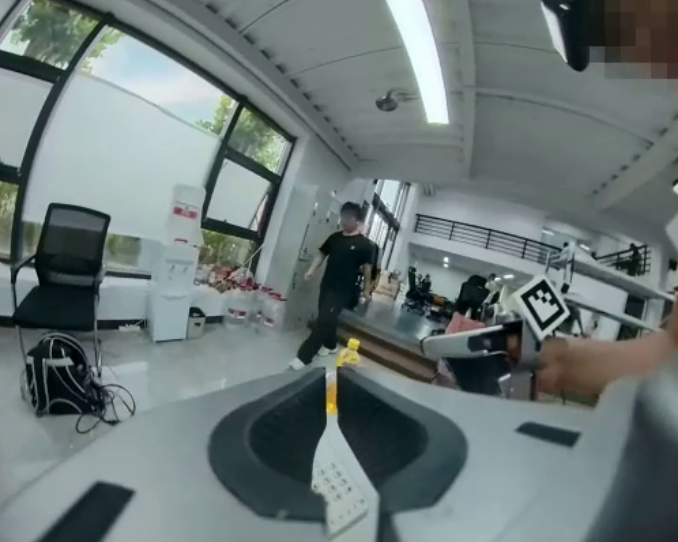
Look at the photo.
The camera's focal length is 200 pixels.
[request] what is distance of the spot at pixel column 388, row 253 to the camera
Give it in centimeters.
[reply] 616 cm.
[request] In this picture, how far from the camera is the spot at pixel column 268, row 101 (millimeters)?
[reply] 1783 mm.
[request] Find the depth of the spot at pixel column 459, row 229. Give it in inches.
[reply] 245 in.
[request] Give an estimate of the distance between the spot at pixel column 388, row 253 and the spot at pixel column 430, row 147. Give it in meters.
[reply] 3.99 m.
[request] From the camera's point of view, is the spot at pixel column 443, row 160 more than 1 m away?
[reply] Yep.
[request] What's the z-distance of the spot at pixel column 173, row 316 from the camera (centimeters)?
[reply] 136 cm.
